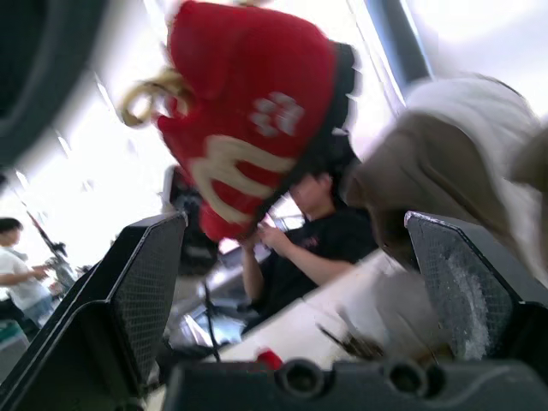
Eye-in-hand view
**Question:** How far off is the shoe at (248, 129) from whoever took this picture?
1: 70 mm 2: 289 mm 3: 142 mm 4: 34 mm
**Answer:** 3

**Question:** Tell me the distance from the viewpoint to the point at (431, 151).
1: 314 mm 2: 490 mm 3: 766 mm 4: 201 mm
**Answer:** 4

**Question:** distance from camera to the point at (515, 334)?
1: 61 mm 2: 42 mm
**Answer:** 1

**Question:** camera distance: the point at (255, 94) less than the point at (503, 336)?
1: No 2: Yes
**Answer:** 1

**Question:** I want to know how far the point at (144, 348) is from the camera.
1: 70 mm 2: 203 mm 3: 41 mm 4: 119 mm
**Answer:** 1

